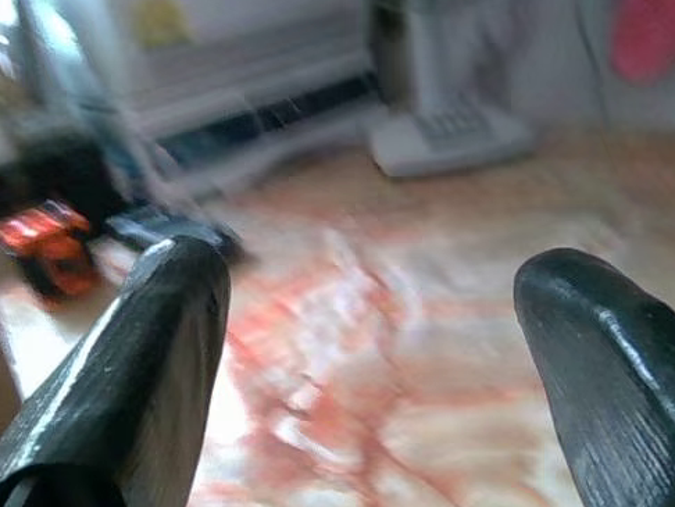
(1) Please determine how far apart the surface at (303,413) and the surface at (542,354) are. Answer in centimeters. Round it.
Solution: approx. 33 cm
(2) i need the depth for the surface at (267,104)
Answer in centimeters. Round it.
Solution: approx. 107 cm
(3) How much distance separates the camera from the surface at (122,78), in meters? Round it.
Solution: approx. 0.92 m
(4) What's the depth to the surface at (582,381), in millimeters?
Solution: approx. 80 mm
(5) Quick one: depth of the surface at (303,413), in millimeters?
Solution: approx. 410 mm
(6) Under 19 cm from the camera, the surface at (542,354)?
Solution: yes
